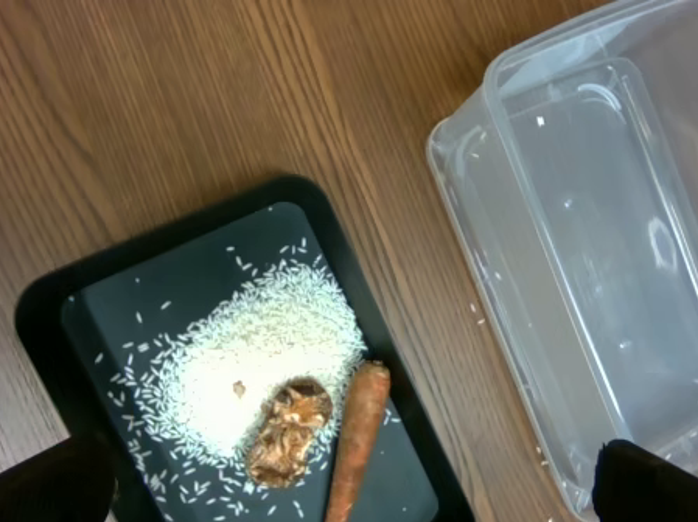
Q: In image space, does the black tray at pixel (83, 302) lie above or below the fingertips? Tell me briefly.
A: The black tray at pixel (83, 302) appears above the fingertips in the frame.
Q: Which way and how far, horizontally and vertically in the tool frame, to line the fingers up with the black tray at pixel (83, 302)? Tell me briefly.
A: Go 168 mm left and 75 mm down.
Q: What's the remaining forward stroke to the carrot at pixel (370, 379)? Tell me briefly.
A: Approximately 194 mm.
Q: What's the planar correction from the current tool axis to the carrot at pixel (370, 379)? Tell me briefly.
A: Move the gripper 9 mm right and 128 mm down.
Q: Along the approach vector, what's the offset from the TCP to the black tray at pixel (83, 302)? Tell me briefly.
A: 202 mm from the fingertips.
